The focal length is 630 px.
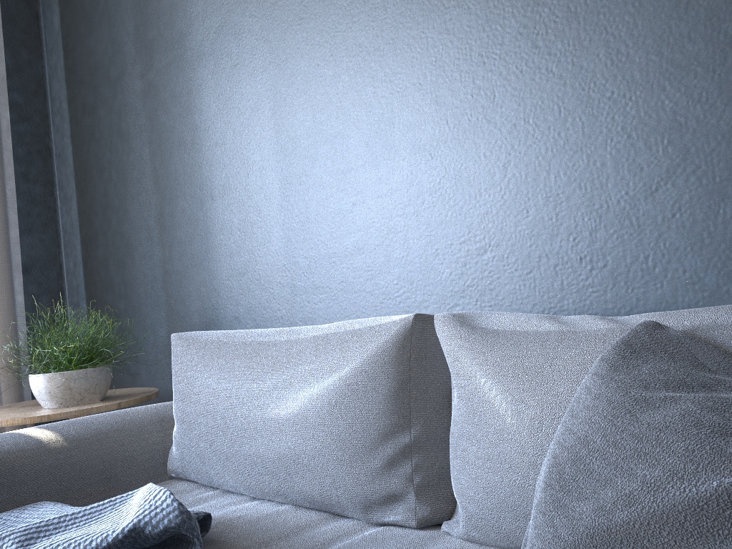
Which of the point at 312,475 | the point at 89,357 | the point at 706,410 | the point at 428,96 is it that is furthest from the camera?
the point at 89,357

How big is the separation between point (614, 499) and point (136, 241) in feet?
7.22

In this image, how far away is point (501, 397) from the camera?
0.92 metres

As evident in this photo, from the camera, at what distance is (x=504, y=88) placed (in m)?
1.33

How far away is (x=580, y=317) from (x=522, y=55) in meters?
0.60

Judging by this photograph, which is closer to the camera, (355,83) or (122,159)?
(355,83)

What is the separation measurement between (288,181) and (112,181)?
109cm

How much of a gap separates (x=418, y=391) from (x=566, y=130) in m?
0.59

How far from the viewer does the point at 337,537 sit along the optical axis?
1124 millimetres

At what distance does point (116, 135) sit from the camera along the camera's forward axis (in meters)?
2.51

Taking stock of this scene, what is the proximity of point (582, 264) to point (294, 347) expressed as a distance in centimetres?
61

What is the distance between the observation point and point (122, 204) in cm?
250

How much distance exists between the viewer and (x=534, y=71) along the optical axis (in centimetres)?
129

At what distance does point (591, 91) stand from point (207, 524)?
107 cm

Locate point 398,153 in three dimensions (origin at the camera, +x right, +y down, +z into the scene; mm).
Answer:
(79, -318, 1536)

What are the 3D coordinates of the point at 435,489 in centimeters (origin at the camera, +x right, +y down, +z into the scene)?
(13, 37, 114)

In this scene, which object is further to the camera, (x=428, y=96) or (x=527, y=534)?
(x=428, y=96)

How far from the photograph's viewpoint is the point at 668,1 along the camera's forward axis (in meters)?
1.11

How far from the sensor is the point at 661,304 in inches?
44.9

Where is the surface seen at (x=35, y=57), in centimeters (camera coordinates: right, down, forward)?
(-152, -104, 291)

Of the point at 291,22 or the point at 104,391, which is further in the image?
the point at 104,391

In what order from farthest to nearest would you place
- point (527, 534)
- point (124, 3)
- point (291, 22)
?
point (124, 3) → point (291, 22) → point (527, 534)

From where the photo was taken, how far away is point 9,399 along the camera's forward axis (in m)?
2.49
